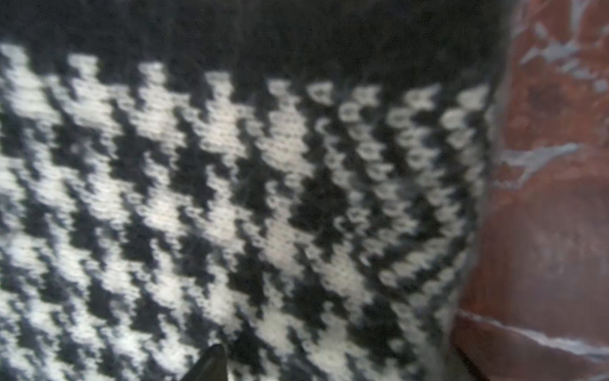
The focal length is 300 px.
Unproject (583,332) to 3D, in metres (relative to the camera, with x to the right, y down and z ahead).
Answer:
(0.079, 0.037, 0.079)

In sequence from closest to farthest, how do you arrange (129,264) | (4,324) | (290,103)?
(290,103)
(129,264)
(4,324)

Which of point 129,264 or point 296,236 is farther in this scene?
point 129,264

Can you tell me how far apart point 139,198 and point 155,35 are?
1.66 inches

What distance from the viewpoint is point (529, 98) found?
0.064 meters

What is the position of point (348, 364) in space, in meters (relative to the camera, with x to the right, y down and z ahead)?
(0.012, 0.043, 0.081)

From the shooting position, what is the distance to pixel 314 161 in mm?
63

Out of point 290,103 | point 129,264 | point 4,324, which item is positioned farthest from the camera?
point 4,324

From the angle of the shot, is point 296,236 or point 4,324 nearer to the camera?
point 296,236

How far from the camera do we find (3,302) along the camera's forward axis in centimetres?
12.5

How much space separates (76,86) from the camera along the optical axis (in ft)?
0.272

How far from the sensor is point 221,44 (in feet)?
0.215

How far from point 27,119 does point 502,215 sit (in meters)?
0.132

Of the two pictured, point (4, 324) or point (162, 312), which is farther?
point (4, 324)

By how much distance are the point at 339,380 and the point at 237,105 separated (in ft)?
0.240

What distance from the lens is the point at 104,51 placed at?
0.077 m

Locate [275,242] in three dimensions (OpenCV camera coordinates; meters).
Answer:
(-0.007, 0.012, 0.077)

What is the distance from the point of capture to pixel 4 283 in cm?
12.1

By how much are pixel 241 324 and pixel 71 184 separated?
0.064 meters

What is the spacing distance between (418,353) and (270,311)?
41mm

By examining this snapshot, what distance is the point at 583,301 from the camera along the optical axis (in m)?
0.076

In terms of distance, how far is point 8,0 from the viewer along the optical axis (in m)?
0.078
